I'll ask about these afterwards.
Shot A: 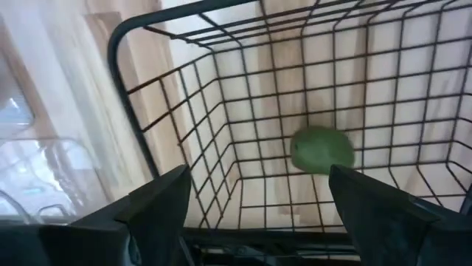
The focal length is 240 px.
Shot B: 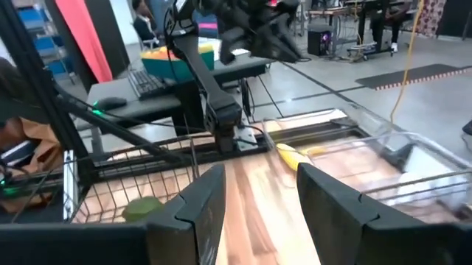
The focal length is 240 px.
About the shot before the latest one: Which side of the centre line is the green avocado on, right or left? right
